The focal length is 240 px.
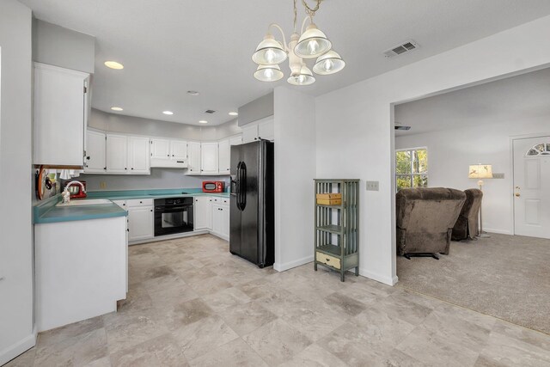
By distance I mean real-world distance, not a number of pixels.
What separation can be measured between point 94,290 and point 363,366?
89.8 inches

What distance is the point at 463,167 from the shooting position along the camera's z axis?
611 cm

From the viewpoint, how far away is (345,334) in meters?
1.95

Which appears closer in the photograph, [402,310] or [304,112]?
[402,310]

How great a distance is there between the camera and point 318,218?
3557 millimetres

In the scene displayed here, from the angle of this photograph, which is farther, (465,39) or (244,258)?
(244,258)

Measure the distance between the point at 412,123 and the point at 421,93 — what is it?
11.6 feet

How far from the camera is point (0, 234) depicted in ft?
5.42

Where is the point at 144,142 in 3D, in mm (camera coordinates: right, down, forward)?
(-2698, -855, 5035)

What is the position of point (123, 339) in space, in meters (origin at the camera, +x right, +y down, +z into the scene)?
(-1.18, 1.21, 1.90)

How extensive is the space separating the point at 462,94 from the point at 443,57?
1.85 m

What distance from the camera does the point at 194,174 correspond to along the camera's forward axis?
5773mm

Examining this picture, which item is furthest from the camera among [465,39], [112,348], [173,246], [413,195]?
[173,246]

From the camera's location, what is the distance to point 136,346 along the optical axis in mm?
1808

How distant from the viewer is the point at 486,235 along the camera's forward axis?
17.4 feet

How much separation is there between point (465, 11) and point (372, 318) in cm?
260

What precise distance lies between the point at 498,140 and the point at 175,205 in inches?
289

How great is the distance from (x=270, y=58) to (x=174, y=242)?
4.29 metres

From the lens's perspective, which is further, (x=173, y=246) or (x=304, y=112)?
(x=173, y=246)

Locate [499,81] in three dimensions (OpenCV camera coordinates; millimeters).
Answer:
(3006, -1368, 3250)

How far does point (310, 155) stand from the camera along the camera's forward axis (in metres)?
3.73

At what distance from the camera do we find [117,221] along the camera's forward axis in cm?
228

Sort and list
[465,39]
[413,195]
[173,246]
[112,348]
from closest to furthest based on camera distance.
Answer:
[112,348], [465,39], [413,195], [173,246]
